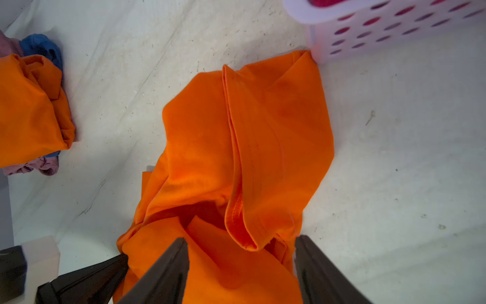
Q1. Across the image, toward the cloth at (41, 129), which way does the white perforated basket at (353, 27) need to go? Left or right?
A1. left

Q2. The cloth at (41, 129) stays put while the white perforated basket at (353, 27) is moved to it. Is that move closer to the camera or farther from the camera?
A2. farther

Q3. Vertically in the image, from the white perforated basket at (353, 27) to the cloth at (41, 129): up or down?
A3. down

